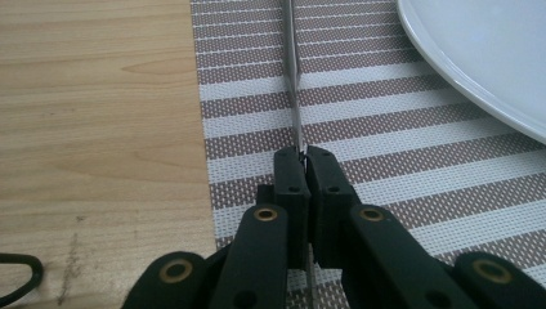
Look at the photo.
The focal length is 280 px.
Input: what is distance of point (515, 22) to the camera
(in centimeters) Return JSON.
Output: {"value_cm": 18.4}
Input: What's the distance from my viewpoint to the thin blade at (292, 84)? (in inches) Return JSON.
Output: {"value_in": 5.7}
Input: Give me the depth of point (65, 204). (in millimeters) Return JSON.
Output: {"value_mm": 106}
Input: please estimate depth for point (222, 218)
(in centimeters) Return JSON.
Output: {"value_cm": 10.7}
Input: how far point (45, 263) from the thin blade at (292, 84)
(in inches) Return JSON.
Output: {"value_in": 4.9}
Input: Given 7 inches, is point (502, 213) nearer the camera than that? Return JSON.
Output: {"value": true}
